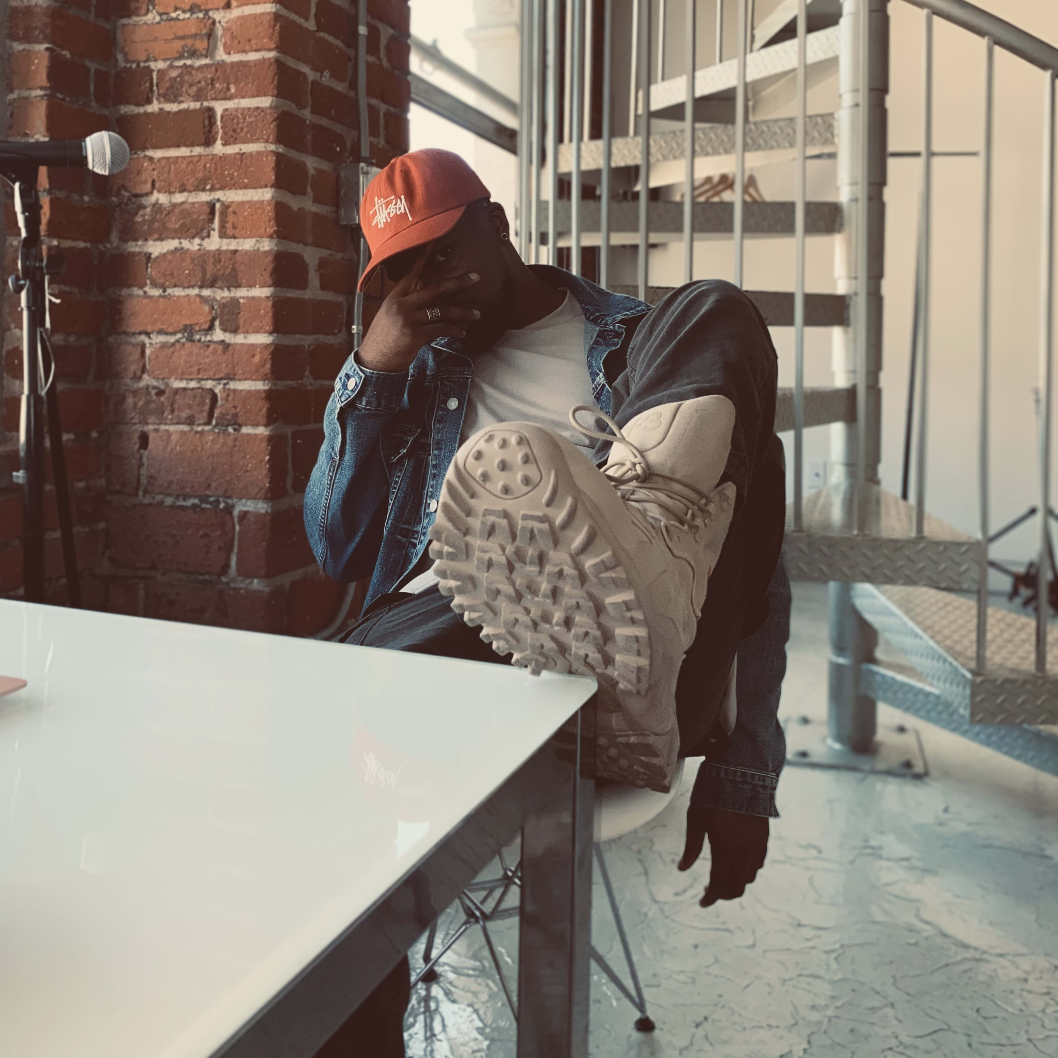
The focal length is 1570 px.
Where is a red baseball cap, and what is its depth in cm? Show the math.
Location: (415, 203)
Opposite edges: (359, 288), (464, 162)
Apparent size = sqrt((464 - 359)**2 + (288 - 162)**2) = 164 px
Real size ~ 22.4 cm
Depth = focal length * real size / apparent size = 1570 * 22.4 / 164 = 214.4 cm
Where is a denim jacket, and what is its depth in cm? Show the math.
Location: (415, 460)
Opposite edges: (339, 376), (774, 769)
Apparent size = sqrt((774 - 339)**2 + (769 - 376)**2) = 586 px
Real size ~ 85.2 cm
Depth = focal length * real size / apparent size = 1570 * 85.2 / 586 = 228.3 cm
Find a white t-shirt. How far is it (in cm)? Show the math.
Location: (529, 385)
Opposite edges: (402, 590), (578, 305)
Apparent size = sqrt((578 - 402)**2 + (590 - 305)**2) = 335 px
Real size ~ 49.4 cm
Depth = focal length * real size / apparent size = 1570 * 49.4 / 335 = 231.5 cm
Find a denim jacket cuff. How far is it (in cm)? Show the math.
Location: (735, 789)
Opposite edges: (694, 781), (774, 797)
Apparent size = sqrt((774 - 694)**2 + (797 - 781)**2) = 82 px
Real size ~ 10.6 cm
Depth = focal length * real size / apparent size = 1570 * 10.6 / 82 = 203.0 cm
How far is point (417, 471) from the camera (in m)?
2.286
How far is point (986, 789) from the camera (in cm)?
340.7
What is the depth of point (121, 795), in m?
1.378
